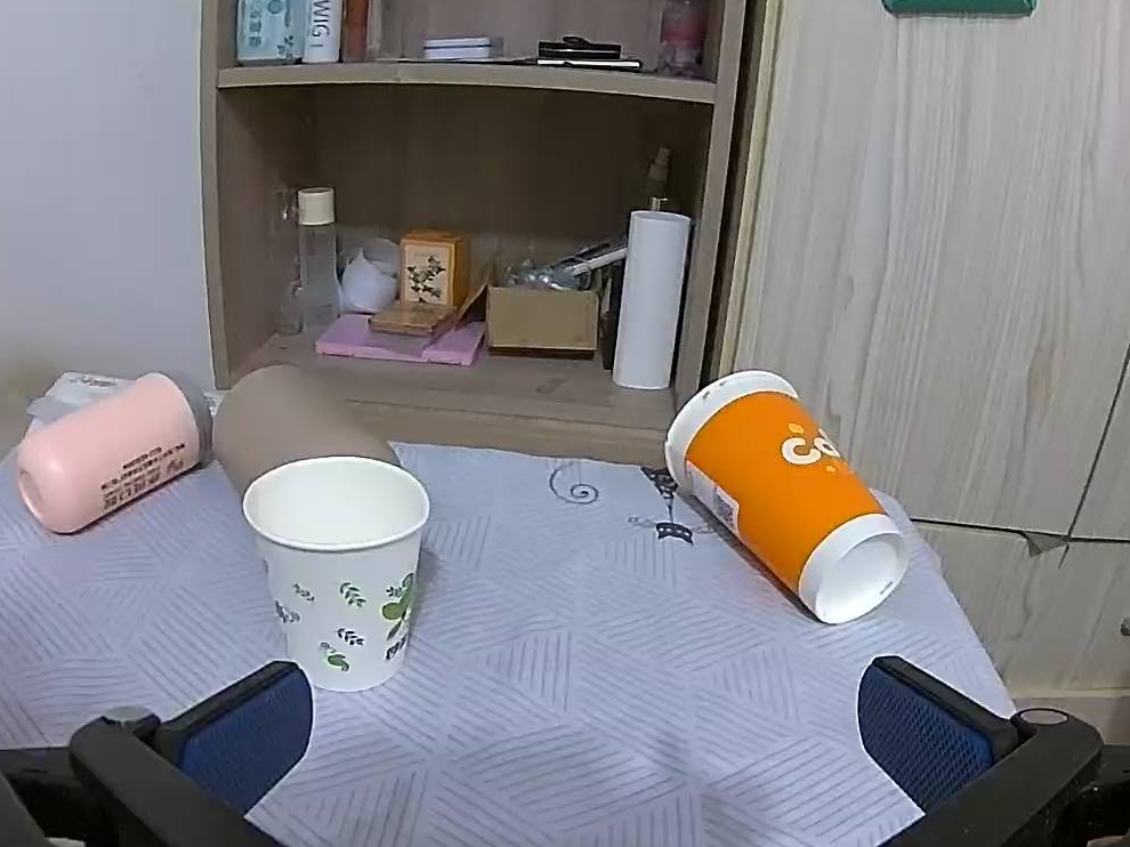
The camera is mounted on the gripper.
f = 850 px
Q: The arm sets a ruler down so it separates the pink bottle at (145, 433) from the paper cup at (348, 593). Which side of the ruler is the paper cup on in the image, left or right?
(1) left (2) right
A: (2)
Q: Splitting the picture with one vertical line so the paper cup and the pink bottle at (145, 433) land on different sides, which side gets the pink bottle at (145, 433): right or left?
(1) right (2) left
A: (2)
